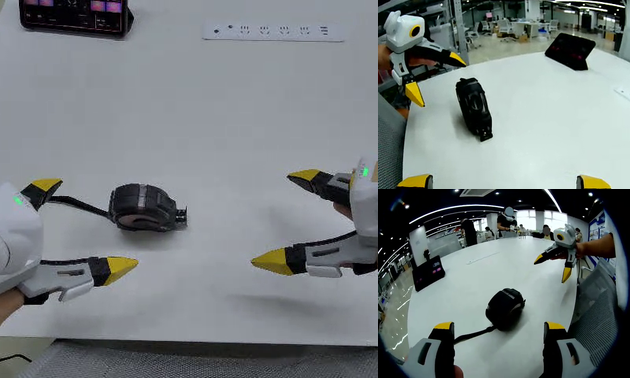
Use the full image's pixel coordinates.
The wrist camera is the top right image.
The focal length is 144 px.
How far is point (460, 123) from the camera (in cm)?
27.9
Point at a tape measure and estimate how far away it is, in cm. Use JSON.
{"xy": [473, 106], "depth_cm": 23.7}
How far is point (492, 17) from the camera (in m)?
5.144
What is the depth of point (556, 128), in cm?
24.9
